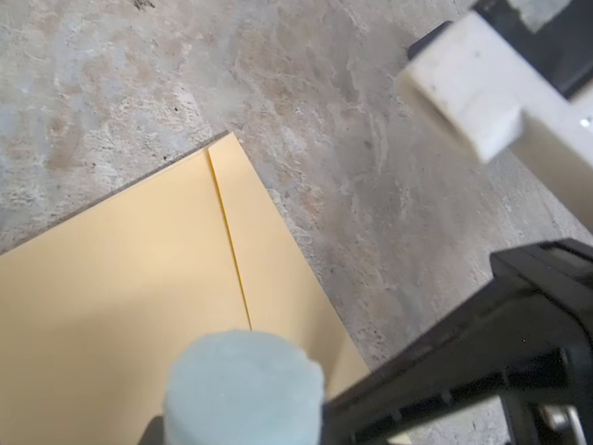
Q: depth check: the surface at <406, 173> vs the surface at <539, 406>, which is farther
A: the surface at <406, 173>
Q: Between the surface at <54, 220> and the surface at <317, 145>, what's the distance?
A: roughly 0.117 m
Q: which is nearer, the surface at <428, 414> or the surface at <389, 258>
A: the surface at <428, 414>
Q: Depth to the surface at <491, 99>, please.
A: roughly 0.115 m
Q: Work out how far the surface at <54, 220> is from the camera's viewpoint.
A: roughly 0.121 m
